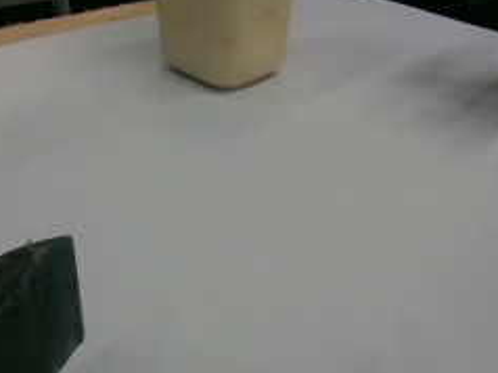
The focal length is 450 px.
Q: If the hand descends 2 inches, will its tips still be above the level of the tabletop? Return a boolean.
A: true
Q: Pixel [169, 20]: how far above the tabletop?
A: 1.6 inches
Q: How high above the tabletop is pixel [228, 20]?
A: 2.1 inches
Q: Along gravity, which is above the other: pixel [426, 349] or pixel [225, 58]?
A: pixel [225, 58]
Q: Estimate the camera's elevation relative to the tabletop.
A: 5.9 inches
